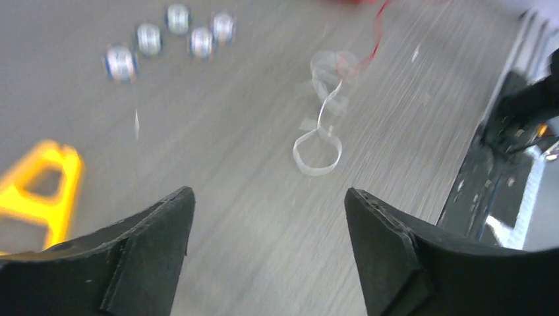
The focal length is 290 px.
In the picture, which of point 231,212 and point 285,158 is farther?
point 285,158

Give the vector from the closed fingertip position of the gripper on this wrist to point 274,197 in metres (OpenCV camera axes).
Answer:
(-0.003, 0.027, 0.186)

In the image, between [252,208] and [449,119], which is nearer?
[252,208]

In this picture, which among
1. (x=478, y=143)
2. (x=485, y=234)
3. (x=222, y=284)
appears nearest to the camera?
(x=222, y=284)

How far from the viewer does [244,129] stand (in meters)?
0.354

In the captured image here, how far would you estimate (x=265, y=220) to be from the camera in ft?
1.062

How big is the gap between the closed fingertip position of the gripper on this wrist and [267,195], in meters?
0.187

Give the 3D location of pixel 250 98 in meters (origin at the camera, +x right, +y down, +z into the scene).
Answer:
(-0.037, -0.078, 0.370)

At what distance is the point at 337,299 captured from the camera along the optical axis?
0.316 meters

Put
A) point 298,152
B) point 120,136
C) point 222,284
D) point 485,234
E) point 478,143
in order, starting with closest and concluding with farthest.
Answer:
1. point 222,284
2. point 120,136
3. point 298,152
4. point 485,234
5. point 478,143

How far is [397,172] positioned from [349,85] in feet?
0.470

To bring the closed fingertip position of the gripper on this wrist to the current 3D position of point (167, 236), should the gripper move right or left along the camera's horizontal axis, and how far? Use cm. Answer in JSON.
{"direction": "left", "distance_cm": 3.9}

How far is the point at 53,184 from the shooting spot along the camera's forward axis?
0.281 metres

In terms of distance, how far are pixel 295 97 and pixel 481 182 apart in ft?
1.006

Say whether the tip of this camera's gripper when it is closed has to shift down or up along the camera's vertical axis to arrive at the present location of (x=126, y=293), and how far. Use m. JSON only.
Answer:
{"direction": "down", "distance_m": 0.019}

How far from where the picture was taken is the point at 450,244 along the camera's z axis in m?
0.073

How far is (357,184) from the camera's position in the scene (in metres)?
0.369

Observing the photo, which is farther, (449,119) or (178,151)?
(449,119)

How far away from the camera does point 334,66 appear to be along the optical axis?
42.4cm

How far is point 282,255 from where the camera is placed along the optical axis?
31.6 cm

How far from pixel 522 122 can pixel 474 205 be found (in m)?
0.179

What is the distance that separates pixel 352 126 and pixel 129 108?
11.15 inches

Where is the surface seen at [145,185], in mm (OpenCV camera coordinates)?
(-143, 29, 303)

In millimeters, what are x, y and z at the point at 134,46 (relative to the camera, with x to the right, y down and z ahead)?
(-181, -140, 352)

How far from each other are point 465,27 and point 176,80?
1.777 ft

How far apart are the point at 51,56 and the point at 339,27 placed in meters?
0.391

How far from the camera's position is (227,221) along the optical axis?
1.026 ft
